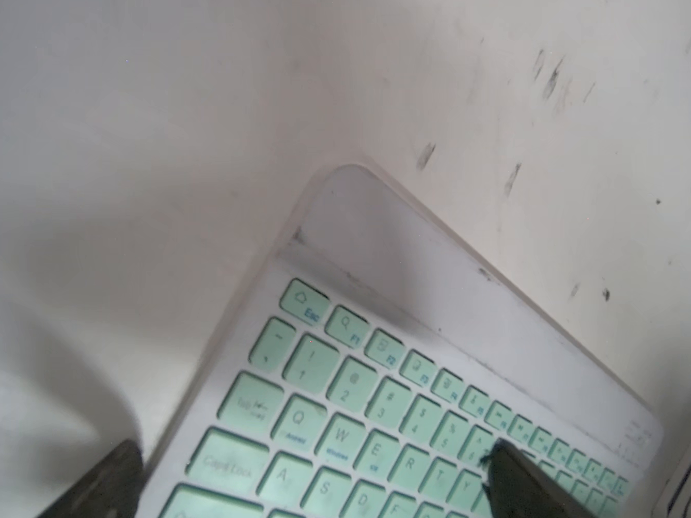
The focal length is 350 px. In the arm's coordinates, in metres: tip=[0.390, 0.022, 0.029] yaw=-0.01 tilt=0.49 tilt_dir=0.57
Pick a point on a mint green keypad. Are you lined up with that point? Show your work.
Mint green keypad: pixel (356, 379)
Spot straight below the gripper: (293, 421)
Gap right in the image ≈ 0.022 m
Gap up in the image ≈ 0.009 m
Image right, in the arm's axes = (cos(yaw), sin(yaw)) = (cos(-0.01), sin(-0.01)) = (1.000, -0.010)
Image up, in the arm's axes = (-sin(yaw), cos(yaw)) = (0.010, 1.000)
Move = gap right × image right + gap up × image up = 0.022 × (1.000, -0.010) + 0.009 × (0.010, 1.000) = (0.022, 0.009) m
Target = tip + move = (0.390, 0.022) + (0.022, 0.009) = (0.412, 0.031) m
Distance to move = √(0.022² + 0.009²) = 0.024 m
Lined up (within 0.02 m)? 0.024 ≥ 0.02, so no
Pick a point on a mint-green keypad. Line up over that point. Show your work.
Mint-green keypad: pixel (304, 302)
Spot straight below the gripper: (293, 421)
Gap right in the image ≈ 0.004 m
Gap up in the image ≈ 0.036 m
Image right, in the arm's axes = (cos(yaw), sin(yaw)) = (cos(-0.01), sin(-0.01)) = (1.000, -0.010)
Image up, in the arm's axes = (-sin(yaw), cos(yaw)) = (0.010, 1.000)
Move = gap right × image right + gap up × image up = 0.004 × (1.000, -0.010) + 0.036 × (0.010, 1.000) = (0.004, 0.036) m
Target = tip + move = (0.390, 0.022) + (0.004, 0.036) = (0.394, 0.058) m
Distance to move = √(0.004² + 0.036²) = 0.036 m
Already lined up (within 0.02 m)? 0.036 ≥ 0.02, so no
